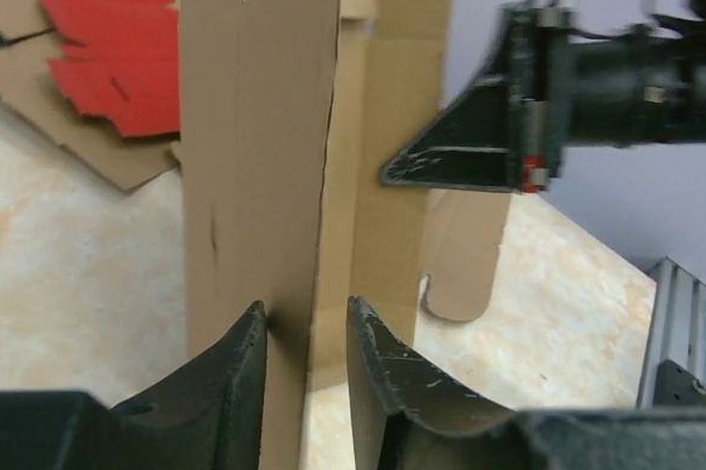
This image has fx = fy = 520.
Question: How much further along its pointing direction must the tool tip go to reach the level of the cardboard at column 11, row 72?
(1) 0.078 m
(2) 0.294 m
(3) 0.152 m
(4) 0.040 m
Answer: 2

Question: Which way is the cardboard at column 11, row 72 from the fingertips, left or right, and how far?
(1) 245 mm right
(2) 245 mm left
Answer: 2

